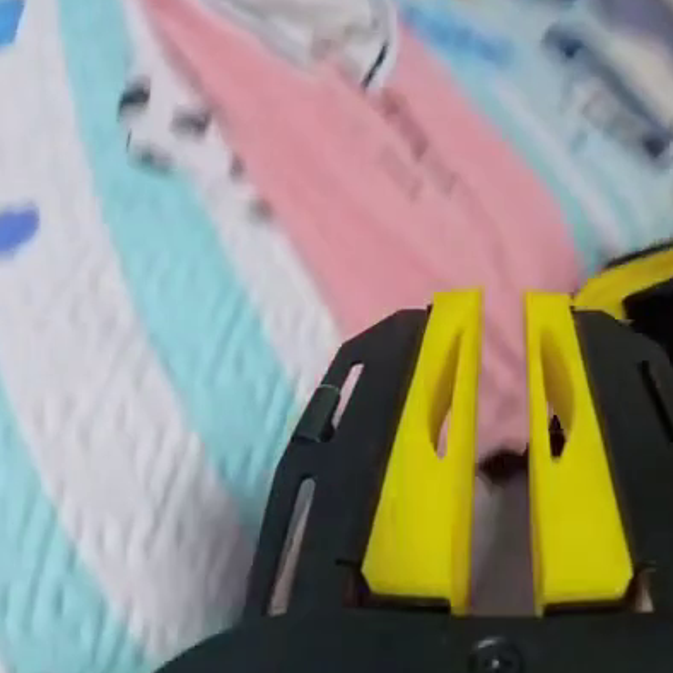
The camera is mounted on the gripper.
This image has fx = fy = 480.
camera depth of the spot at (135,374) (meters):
0.295
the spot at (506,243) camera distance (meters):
0.489
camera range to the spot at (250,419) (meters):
0.317
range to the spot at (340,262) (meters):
0.396
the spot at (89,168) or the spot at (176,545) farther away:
spot at (89,168)
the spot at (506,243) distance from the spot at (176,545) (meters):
0.415
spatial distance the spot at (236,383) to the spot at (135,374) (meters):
0.064
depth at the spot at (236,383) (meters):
0.321
